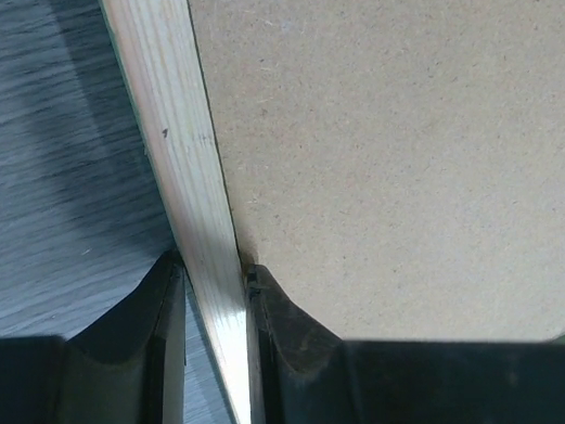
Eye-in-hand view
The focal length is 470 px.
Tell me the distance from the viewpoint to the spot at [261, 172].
about 131 mm
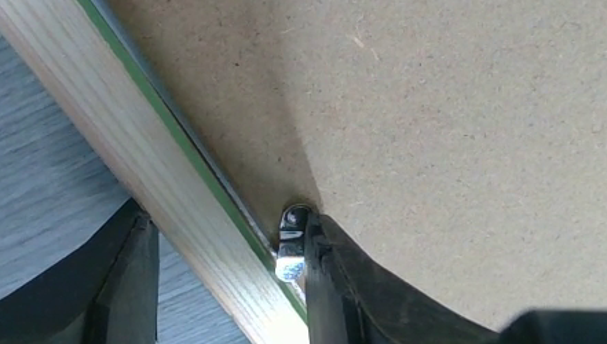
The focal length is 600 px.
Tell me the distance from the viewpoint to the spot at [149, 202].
about 129 mm
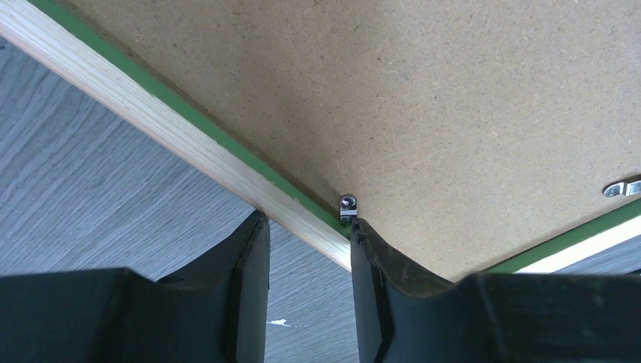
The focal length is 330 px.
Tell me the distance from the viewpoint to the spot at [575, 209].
about 159 mm
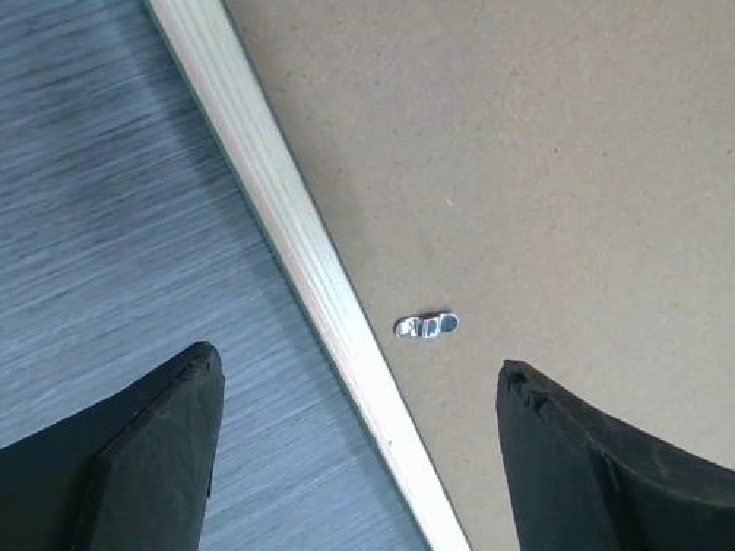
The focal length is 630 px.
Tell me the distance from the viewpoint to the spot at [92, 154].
about 169 mm
